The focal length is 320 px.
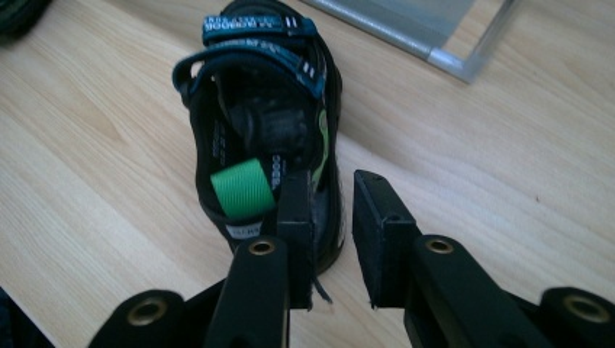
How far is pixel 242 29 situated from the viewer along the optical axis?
7.01 inches

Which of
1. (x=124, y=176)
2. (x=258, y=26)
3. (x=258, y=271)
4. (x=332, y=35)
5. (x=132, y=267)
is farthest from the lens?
(x=332, y=35)

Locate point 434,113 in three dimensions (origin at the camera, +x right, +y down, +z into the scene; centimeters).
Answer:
(9.0, -4.2, 22.2)

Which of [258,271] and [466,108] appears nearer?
[258,271]

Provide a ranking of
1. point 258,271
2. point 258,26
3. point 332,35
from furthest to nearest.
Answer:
point 332,35, point 258,26, point 258,271

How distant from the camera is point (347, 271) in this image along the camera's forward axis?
0.636 ft

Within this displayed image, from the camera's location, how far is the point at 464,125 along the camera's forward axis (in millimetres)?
217

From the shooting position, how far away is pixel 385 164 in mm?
213

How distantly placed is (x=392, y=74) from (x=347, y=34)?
0.166ft

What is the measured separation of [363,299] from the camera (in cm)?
18.8

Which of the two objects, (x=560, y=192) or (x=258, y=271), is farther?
(x=560, y=192)

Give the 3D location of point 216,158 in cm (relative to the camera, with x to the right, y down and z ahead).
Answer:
(-4.7, -0.8, 16.3)

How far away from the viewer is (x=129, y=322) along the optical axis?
0.174 ft

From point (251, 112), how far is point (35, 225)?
0.569ft

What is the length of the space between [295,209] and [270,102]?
0.472ft

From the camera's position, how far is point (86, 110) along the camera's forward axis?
0.246 meters

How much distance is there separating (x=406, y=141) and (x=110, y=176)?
8.36 inches

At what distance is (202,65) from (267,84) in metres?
0.076

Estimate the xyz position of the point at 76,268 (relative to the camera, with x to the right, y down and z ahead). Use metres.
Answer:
(-0.154, 0.064, 0.208)

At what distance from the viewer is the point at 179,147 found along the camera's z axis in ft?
0.754

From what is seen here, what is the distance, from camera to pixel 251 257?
67 mm

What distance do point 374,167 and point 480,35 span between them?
13.4 centimetres

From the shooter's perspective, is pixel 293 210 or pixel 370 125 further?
pixel 370 125
